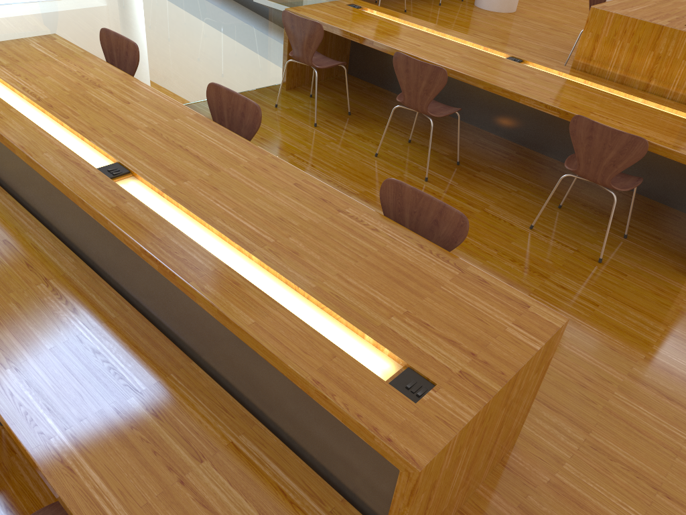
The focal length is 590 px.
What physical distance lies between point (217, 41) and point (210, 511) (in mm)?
3475

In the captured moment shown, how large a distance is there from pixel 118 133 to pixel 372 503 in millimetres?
1791

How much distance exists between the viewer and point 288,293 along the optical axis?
1.78 metres

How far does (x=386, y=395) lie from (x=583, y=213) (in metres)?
2.55

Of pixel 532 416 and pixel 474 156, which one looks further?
pixel 474 156

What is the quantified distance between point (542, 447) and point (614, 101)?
2196mm

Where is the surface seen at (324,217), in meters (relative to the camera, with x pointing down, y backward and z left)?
(-0.14, -2.10, 0.07)

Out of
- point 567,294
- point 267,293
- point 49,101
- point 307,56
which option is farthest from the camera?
point 307,56

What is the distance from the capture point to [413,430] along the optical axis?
1.39 metres

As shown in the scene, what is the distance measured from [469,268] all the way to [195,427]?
0.98 meters

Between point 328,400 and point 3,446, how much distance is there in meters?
1.55

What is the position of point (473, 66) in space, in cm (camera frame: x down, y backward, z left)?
(-119, -368, -81)

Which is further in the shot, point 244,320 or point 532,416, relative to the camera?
point 532,416

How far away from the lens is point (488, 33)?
523cm

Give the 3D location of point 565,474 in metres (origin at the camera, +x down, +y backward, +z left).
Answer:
(0.75, -2.05, -0.77)

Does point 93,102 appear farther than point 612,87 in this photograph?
No

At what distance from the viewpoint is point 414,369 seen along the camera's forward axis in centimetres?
156

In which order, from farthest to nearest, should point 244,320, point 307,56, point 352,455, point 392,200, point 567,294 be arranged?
point 307,56 → point 567,294 → point 392,200 → point 244,320 → point 352,455

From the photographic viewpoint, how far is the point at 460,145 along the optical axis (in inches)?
164

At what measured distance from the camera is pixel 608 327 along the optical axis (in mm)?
2718

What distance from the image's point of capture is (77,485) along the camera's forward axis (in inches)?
60.2

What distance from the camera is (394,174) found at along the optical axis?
372 cm

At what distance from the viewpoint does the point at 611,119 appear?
10.4 ft
